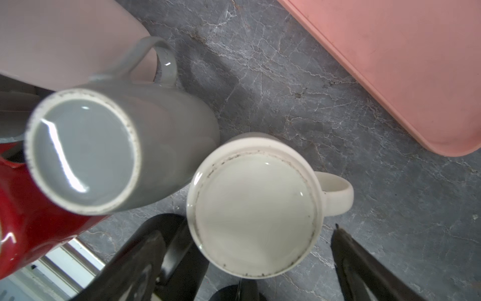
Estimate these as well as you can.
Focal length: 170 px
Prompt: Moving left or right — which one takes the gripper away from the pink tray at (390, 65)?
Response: left

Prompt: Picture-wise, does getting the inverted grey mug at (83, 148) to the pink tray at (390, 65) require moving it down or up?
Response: up

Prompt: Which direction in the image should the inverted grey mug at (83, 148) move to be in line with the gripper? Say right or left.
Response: right

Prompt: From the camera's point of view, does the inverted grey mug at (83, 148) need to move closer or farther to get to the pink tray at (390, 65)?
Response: farther

